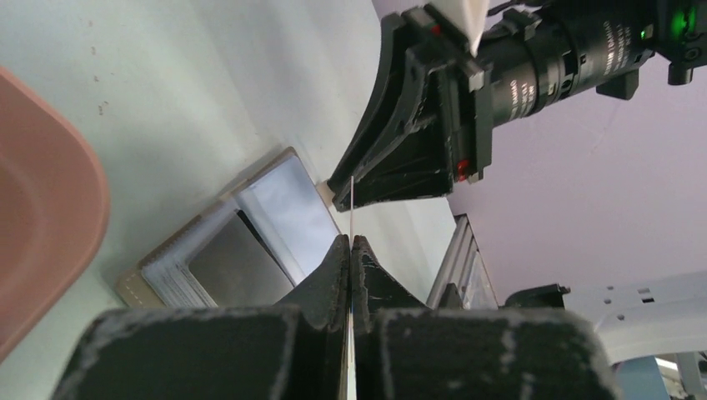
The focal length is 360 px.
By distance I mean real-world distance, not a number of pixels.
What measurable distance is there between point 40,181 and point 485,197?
64.2 centimetres

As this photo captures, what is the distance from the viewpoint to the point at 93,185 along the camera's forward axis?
0.401 ft

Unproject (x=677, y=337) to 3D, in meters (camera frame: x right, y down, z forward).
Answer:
(0.271, 0.115, 0.299)

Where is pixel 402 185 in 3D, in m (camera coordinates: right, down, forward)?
(0.032, -0.011, 0.246)

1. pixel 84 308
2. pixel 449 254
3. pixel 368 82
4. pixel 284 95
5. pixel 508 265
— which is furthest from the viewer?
pixel 508 265

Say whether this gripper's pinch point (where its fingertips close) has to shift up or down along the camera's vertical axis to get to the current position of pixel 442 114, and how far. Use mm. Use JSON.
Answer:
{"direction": "up", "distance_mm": 64}

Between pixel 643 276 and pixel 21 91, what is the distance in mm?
798

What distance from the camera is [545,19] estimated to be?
7.92 inches

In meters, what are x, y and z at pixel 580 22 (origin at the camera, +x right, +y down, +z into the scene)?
(0.124, -0.098, 0.195)

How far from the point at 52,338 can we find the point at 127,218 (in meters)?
0.056

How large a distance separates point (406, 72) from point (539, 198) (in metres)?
0.535

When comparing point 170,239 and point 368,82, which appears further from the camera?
point 368,82

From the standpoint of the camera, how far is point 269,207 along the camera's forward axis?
23.5 centimetres

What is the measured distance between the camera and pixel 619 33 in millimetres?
194

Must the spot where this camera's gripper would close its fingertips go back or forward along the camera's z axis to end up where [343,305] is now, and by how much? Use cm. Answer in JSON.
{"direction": "back", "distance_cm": 6.8}

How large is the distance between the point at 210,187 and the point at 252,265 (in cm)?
5.3

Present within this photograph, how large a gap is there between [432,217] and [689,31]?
0.378 meters

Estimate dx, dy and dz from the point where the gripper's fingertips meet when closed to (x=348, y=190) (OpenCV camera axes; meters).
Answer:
(-0.003, -0.025, 0.093)

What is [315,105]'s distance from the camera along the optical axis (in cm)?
33.8

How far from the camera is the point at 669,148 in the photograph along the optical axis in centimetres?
52.8

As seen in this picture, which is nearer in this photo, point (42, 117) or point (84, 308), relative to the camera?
point (42, 117)

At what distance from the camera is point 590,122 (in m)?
0.556

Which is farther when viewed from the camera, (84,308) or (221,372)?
(84,308)

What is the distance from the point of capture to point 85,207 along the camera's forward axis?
124mm

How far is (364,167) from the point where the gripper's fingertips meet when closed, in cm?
8.8

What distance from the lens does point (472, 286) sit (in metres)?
0.594

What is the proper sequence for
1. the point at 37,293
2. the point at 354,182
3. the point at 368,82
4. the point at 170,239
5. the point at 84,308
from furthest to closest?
the point at 368,82 → the point at 354,182 → the point at 170,239 → the point at 84,308 → the point at 37,293
